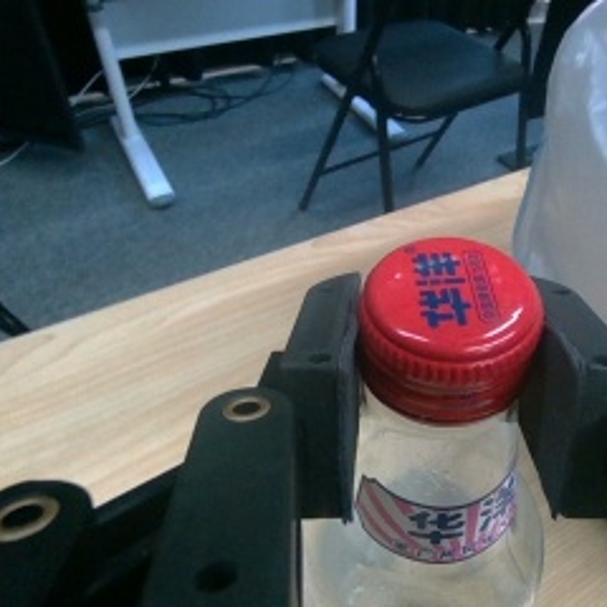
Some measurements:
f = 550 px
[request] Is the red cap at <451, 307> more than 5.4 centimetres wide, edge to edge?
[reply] no
